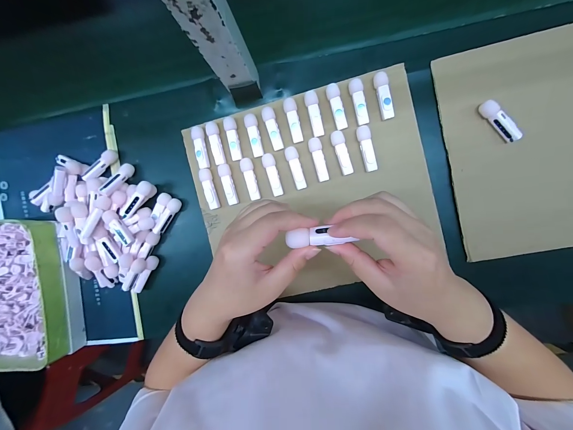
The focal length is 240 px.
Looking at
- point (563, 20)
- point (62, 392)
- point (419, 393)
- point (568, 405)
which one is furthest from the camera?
point (62, 392)

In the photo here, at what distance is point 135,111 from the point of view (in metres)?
0.404

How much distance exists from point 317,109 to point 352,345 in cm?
30.6

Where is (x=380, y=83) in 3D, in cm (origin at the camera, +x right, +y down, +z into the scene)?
(13.0, -18.3, 34.0)

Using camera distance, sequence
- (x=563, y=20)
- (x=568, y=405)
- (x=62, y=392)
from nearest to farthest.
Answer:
1. (x=568, y=405)
2. (x=563, y=20)
3. (x=62, y=392)

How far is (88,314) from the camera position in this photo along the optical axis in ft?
1.448

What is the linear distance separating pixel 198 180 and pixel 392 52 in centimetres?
34.2

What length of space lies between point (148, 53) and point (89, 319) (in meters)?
0.576

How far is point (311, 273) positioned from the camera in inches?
15.25

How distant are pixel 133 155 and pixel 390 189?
0.417 metres

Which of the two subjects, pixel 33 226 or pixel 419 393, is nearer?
pixel 419 393

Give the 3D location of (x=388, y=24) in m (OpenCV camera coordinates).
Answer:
(0.151, -0.283, 0.362)

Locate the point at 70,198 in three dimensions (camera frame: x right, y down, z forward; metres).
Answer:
(-0.347, -0.026, 0.392)

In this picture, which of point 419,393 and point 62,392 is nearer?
point 419,393

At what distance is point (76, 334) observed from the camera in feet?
1.380

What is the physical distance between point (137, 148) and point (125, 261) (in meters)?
0.188

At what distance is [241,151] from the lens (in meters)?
0.376

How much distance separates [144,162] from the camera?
0.412 metres

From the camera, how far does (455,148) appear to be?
0.345 m

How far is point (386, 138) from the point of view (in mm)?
352

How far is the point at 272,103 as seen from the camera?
367 millimetres

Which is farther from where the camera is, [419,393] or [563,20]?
[563,20]

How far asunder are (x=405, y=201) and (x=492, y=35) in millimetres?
253
